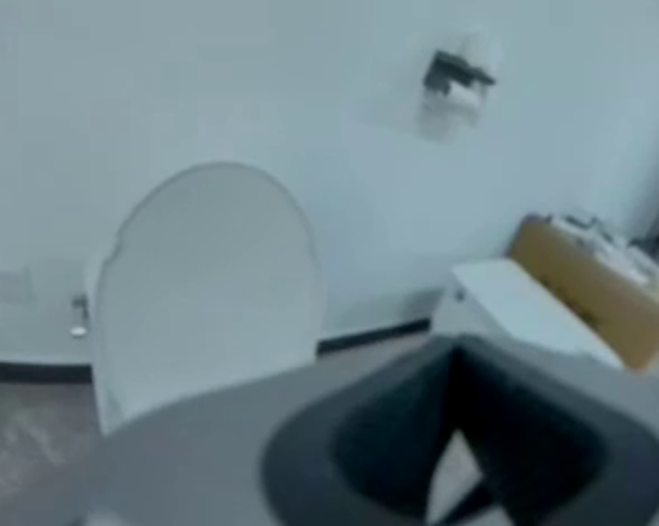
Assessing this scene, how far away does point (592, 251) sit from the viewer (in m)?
1.173

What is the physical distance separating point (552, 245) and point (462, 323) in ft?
2.011

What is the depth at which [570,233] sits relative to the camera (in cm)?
125.8

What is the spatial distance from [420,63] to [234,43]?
0.440m

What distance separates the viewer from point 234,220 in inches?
19.55

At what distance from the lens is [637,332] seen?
949mm

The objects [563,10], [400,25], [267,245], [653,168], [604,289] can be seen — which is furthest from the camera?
[653,168]

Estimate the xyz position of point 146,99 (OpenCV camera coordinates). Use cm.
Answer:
(-36.0, -27.8, 59.3)

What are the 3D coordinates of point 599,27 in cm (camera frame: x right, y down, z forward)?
(100.5, -89.1, 79.8)

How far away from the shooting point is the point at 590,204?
1644 millimetres

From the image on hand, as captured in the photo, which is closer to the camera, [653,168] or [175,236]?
[175,236]

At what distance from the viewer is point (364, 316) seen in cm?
127.0

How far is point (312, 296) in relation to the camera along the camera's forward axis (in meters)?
0.609

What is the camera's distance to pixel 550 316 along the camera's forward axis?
97.7cm

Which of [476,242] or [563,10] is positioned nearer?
[563,10]

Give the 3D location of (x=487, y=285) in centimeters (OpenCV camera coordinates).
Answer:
(50.6, 9.3, 104.6)

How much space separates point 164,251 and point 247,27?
42.7cm

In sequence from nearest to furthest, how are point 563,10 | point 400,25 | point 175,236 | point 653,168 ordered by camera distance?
point 175,236
point 400,25
point 563,10
point 653,168

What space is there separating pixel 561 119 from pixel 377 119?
876 mm

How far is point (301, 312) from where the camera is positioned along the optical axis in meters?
0.617

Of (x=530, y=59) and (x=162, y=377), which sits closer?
(x=162, y=377)

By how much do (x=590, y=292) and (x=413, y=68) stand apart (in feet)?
3.669

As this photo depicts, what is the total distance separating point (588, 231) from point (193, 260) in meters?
1.673
